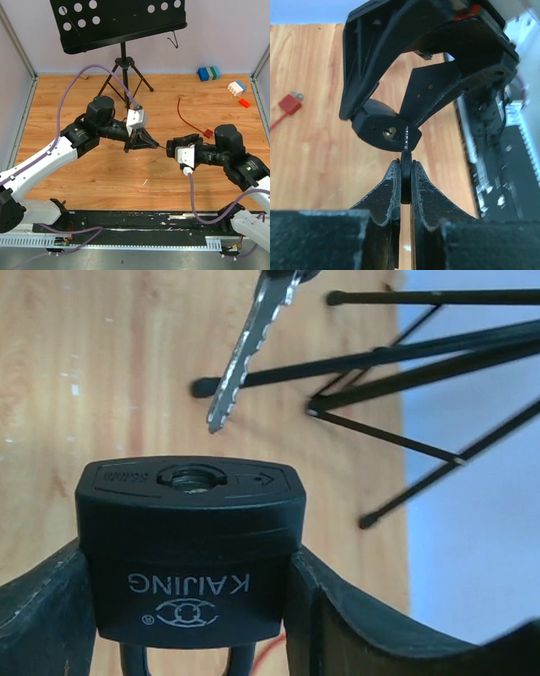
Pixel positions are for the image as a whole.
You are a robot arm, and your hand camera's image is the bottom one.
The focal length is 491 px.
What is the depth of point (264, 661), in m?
0.471
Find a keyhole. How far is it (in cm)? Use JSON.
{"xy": [194, 480], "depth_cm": 12.6}
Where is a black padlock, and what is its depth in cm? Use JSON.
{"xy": [188, 550], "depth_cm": 11.7}
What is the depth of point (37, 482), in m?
0.344
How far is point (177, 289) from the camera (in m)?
0.448
